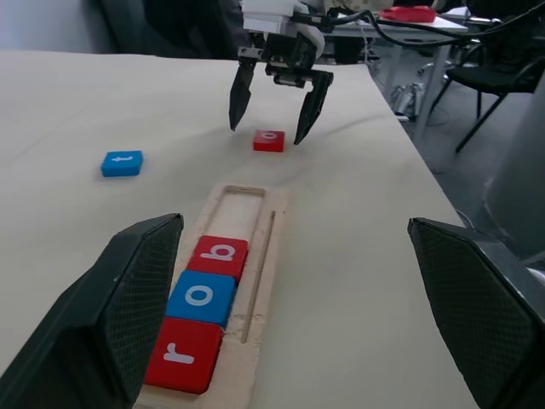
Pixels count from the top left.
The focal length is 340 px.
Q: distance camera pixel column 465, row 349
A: ~2.9 inches.
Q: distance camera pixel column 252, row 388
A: ~5.4 inches.
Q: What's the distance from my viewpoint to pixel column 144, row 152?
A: ~12.9 inches.
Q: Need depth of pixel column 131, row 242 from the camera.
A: ~2.9 inches.
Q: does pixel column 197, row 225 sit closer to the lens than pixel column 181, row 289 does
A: Nope.
